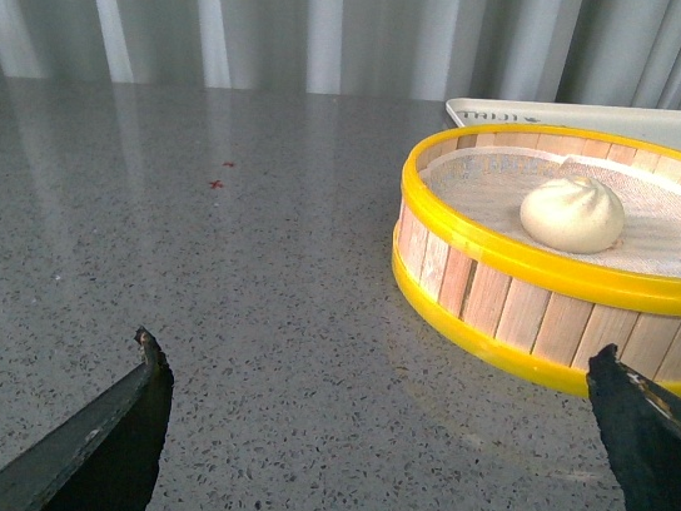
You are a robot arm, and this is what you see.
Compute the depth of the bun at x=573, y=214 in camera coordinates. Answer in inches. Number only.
11.3
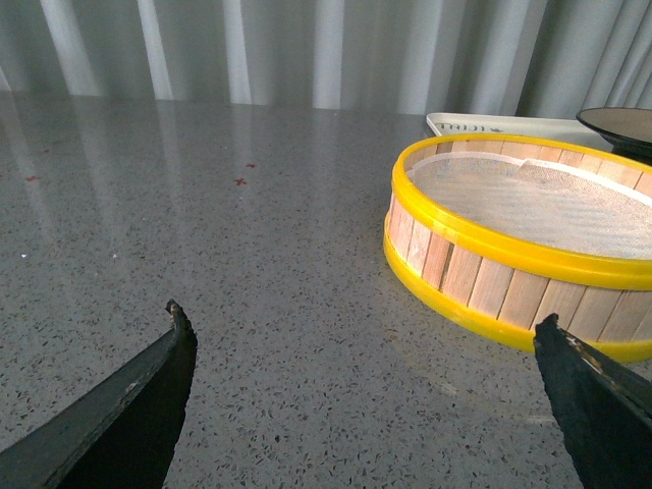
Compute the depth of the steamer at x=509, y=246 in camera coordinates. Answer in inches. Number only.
8.4
